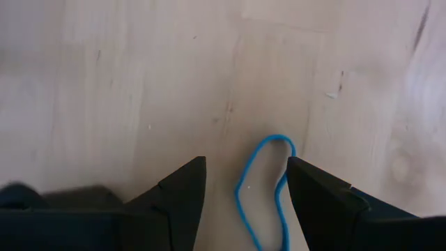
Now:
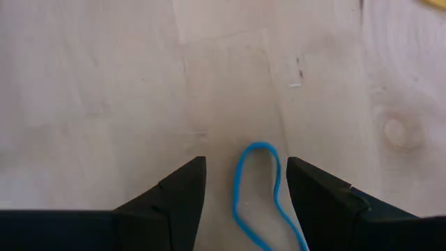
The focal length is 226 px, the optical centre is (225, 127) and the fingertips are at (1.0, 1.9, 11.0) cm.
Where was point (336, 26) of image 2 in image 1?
[387, 56]
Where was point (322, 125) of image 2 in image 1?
[342, 139]
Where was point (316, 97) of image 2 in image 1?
[346, 113]
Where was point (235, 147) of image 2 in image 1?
[258, 133]
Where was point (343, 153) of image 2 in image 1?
[351, 171]
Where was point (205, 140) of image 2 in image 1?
[232, 116]
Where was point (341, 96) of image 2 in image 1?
[368, 121]
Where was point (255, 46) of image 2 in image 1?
[310, 47]
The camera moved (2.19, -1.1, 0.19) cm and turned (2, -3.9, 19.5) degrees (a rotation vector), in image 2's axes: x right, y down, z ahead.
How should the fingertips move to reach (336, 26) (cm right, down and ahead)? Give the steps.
In image 1: (387, 56)
Lens distortion: small
With the camera's turn undone = (387, 56) rotated by (-2, 3.9, -19.5) degrees = (375, 7)
Parallax in x = 375 - 336 = 39 px
Pixels from centre = 375 - 225 = 150 px
Depth = (focal length × move right - pixels from centre × move ahead) / parallax = (226 × 2.19 - 150 × 0.19) / 39 = (494.94 - 28.5) / 39 = 466.44 / 39 = 12.0 cm
Right of the camera = (x - centre x) × depth / focal length = (336 - 225) × 12.0 / 226 = 5.9 cm
Down from the camera = (y - centre y) × depth / focal length = (26 - 127) × 12.0 / 226 = -5.4 cm
From the fingertips = (right, down, depth) - fingertips = (5.9, -5.4, 12.0) - (1.0, 1.9, 11.0) = (4.9, -7.3, 1.0) cm
Between the fingers? no
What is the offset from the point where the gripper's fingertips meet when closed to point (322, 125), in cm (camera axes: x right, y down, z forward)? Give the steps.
In image 1: (342, 139)
Lens distortion: small
With the camera's turn undone = (342, 139) rotated by (-2, 3.9, -19.5) degrees = (360, 103)
Parallax in x = 360 - 322 = 38 px
Pixels from centre = 360 - 225 = 135 px
Depth = (focal length × move right - pixels from centre × move ahead) / parallax = (226 × 2.19 - 135 × 0.19) / 38 = (494.94 - 25.65) / 38 = 469.29 / 38 = 12.3 cm
Right of the camera = (x - centre x) × depth / focal length = (322 - 225) × 12.3 / 226 = 5.3 cm
Down from the camera = (y - centre y) × depth / focal length = (125 - 127) × 12.3 / 226 = -0.1 cm
From the fingertips = (right, down, depth) - fingertips = (5.3, -0.1, 12.3) - (1.0, 1.9, 11.0) = (4.3, -2.0, 1.3) cm
Between the fingers? no
